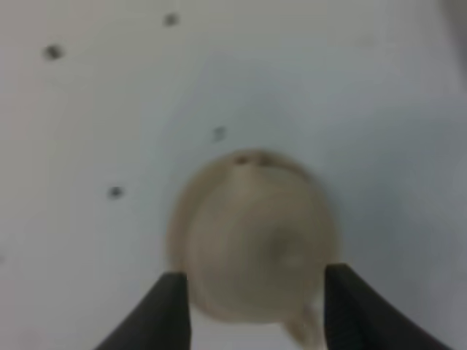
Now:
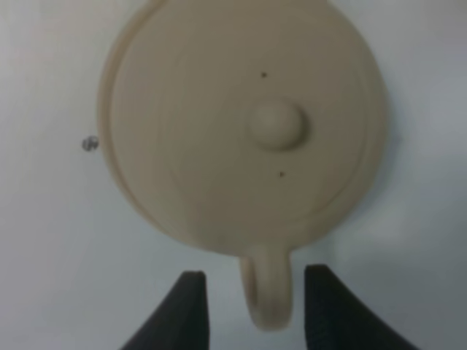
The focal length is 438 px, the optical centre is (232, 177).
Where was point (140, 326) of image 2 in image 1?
on the gripper
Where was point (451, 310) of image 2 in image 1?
[431, 288]
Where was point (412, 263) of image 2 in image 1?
[399, 271]
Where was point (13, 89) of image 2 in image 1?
[140, 273]
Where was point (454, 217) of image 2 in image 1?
[410, 234]
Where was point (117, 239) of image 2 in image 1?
[229, 335]
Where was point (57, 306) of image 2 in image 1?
out of view
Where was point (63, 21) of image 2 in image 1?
[155, 222]
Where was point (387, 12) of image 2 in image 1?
[327, 138]
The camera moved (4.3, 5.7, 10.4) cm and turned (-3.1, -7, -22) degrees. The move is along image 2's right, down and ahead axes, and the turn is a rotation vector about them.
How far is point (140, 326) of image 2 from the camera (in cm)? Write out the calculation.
Same point in image 1: it moves with the camera, so can't triangulate
Depth by eye ≈ 8.9 cm
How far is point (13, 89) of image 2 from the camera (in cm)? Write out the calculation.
Same point in image 1: (140, 273)
Lens distortion: small
Without the rotation = (140, 273) rotated by (3.1, 7, 22) degrees = (170, 217)
Parallax in x = 170 - 13 = 157 px
Pixels from centre = 170 - 232 = -62 px
Depth = (focal length × move right - pixels from centre × move ahead) / parallax = (438 × 4.3 - (-62) × 10.4) / 157 = (1883.4 - (-644.8)) / 157 = 2528.2 / 157 = 16.1 cm
